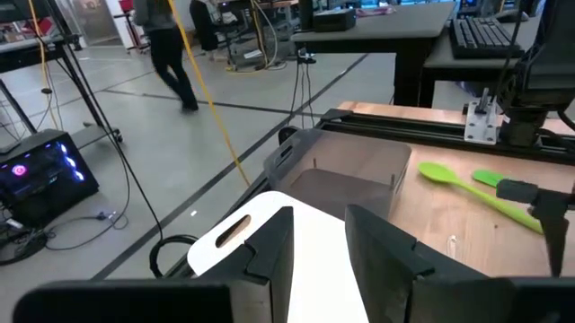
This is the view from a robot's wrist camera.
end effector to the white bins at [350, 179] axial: 36 centimeters
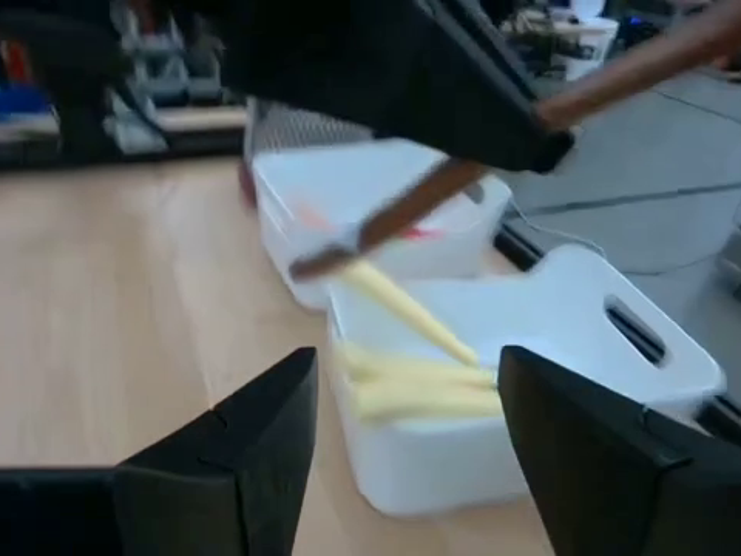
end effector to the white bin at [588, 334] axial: 22 centimeters
